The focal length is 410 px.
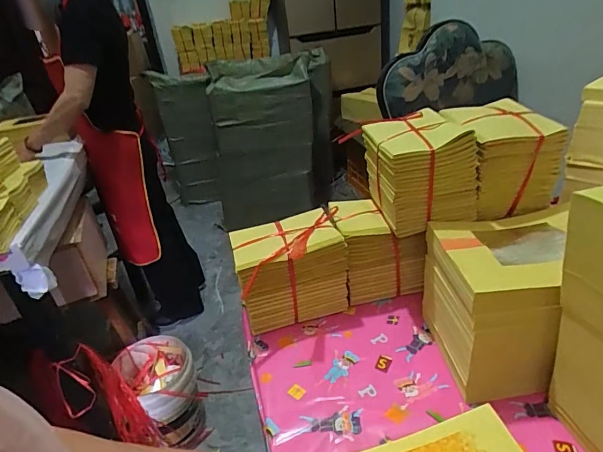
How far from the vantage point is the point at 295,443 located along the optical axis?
49.3cm

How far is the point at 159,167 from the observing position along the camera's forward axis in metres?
1.879

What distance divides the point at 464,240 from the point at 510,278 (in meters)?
0.088

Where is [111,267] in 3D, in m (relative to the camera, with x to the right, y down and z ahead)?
(-0.651, 0.142, 1.422)

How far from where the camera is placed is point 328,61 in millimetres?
2631

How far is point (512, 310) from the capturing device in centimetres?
46.3

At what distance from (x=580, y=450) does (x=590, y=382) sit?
0.088 metres

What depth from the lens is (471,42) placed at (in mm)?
1123

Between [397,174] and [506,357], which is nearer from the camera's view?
[506,357]

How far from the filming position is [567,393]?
45.7cm

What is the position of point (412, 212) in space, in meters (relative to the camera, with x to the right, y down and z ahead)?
(0.154, -0.019, 0.579)

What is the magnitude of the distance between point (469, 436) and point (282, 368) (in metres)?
0.262

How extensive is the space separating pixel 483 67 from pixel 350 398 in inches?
39.53

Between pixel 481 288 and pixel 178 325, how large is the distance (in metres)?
1.535

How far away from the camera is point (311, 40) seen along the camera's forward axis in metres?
2.429

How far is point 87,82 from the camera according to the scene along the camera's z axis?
135.7 centimetres

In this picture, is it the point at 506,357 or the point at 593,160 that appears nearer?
the point at 506,357

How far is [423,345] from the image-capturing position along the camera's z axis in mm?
600

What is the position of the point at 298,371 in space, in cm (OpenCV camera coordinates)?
(-0.5, 20.4, 58.3)

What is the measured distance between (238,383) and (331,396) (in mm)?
1034

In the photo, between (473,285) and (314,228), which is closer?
(473,285)

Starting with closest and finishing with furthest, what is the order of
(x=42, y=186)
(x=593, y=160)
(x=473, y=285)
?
(x=473, y=285) → (x=593, y=160) → (x=42, y=186)

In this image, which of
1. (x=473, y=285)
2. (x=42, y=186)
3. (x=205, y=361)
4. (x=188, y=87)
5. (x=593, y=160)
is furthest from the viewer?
(x=188, y=87)
